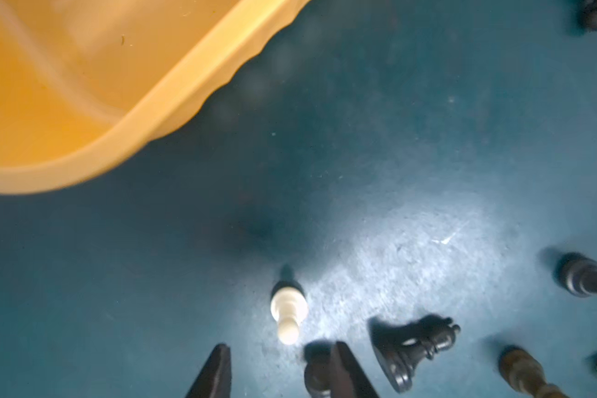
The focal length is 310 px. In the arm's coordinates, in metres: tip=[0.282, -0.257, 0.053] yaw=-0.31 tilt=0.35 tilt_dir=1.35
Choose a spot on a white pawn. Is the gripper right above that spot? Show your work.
White pawn: pixel (287, 303)
Spot straight below the gripper: (281, 310)
Offset right in the picture ≈ 0.003 m
Offset up in the picture ≈ 0.002 m
Picture right, in the arm's axes = (cos(yaw), sin(yaw)) = (cos(-0.31), sin(-0.31)) = (0.952, -0.305)
Picture up, in the arm's axes = (-sin(yaw), cos(yaw)) = (0.305, 0.952)
Move = offset right × picture right + offset up × picture up = 0.003 × (0.952, -0.305) + 0.002 × (0.305, 0.952) = (0.003, 0.001) m
Goal = tip + move = (0.282, -0.257) + (0.003, 0.001) = (0.285, -0.256) m
Length of the move = √(0.003² + 0.001²) = 0.003 m
Lined up (within 0.02 m)? 0.003 < 0.02, so yes
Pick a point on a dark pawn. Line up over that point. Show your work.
Dark pawn: pixel (520, 368)
Spot straight below the gripper: (281, 310)
Offset right in the picture ≈ 0.102 m
Offset up in the picture ≈ -0.024 m
Picture right, in the arm's axes = (cos(yaw), sin(yaw)) = (cos(-0.31), sin(-0.31)) = (0.952, -0.305)
Picture up, in the arm's axes = (-sin(yaw), cos(yaw)) = (0.305, 0.952)
Move = offset right × picture right + offset up × picture up = 0.102 × (0.952, -0.305) + (-0.024) × (0.305, 0.952) = (0.090, -0.054) m
Goal = tip + move = (0.282, -0.257) + (0.090, -0.054) = (0.372, -0.311) m
Length of the move = √(0.090² + (-0.054)²) = 0.105 m
Lined up before moving (within 0.02 m)? 0.105 ≥ 0.02, so no
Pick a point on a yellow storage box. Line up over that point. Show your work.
Yellow storage box: pixel (36, 46)
Spot straight below the gripper: (281, 310)
Offset right in the picture ≈ -0.098 m
Offset up in the picture ≈ 0.102 m
Picture right, in the arm's axes = (cos(yaw), sin(yaw)) = (cos(-0.31), sin(-0.31)) = (0.952, -0.305)
Picture up, in the arm's axes = (-sin(yaw), cos(yaw)) = (0.305, 0.952)
Move = offset right × picture right + offset up × picture up = -0.098 × (0.952, -0.305) + 0.102 × (0.305, 0.952) = (-0.062, 0.127) m
Goal = tip + move = (0.282, -0.257) + (-0.062, 0.127) = (0.220, -0.130) m
Length of the move = √((-0.062)² + 0.127²) = 0.141 m
Lined up before moving (within 0.02 m)? 0.141 ≥ 0.02, so no
